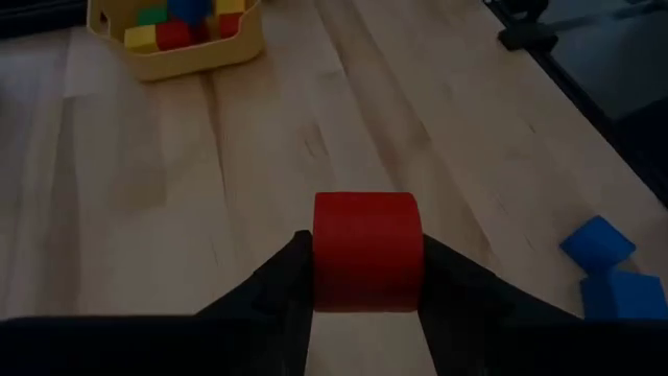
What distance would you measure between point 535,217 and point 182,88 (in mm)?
340

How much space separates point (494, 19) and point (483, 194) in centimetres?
23.9

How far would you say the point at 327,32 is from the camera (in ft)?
1.230

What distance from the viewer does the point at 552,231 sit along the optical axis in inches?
10.03

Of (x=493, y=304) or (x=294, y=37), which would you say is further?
(x=294, y=37)

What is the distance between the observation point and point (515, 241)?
251mm

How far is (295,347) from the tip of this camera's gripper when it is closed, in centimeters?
4.5

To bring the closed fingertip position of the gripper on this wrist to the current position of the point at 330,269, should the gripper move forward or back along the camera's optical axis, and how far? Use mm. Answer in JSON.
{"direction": "back", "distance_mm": 22}

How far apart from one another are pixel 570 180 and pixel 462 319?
10.55 inches

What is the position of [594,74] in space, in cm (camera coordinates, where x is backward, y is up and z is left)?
(-33.8, 11.8, -26.1)

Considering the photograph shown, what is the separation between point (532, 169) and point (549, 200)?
3.0 cm

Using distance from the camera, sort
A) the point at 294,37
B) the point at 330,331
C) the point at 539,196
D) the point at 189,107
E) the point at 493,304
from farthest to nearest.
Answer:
the point at 294,37
the point at 189,107
the point at 539,196
the point at 330,331
the point at 493,304

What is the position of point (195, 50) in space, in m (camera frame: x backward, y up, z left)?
(-0.315, 0.132, 0.132)

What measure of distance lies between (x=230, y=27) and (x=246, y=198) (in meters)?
0.187

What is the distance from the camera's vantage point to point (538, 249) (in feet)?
0.815

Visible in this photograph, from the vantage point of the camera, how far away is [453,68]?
0.345 meters

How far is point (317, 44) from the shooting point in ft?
1.198

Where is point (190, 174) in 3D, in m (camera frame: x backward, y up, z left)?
(-0.284, 0.014, 0.123)

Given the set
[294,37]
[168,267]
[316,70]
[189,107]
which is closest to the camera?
[168,267]

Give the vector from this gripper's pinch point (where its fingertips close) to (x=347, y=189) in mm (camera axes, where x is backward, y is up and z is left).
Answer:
(-170, 21, 1)

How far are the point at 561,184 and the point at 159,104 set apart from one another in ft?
1.203

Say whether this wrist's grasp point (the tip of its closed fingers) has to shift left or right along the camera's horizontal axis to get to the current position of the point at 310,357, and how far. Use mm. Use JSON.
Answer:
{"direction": "left", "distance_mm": 27}

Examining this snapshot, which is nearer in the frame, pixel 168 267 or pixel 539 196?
pixel 168 267

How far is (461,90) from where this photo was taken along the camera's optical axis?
0.329 metres

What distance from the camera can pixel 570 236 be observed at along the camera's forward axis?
9.56 inches

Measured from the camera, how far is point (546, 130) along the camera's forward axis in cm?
30.4

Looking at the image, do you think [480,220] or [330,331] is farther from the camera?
[480,220]
